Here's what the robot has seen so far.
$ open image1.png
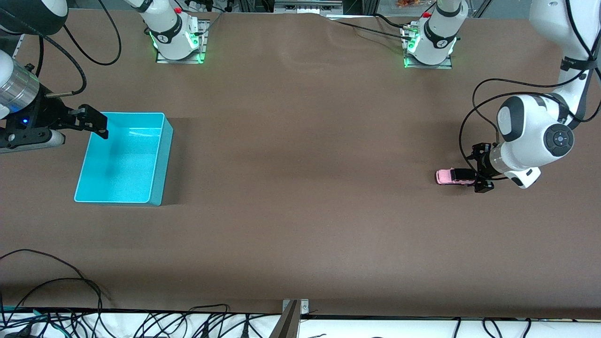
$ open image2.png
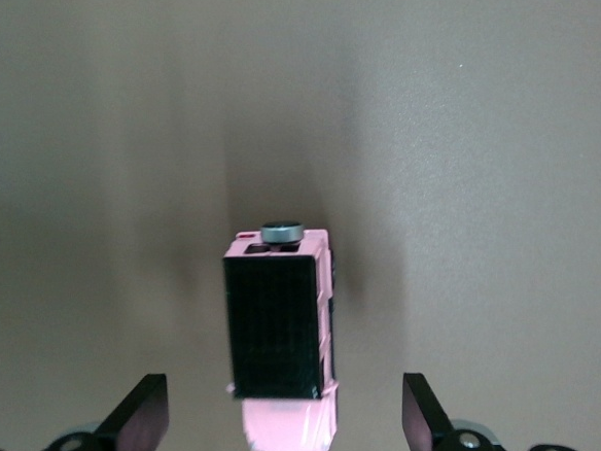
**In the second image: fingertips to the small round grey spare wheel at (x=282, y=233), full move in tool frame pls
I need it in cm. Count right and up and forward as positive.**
[-0.3, +5.8, +2.9]

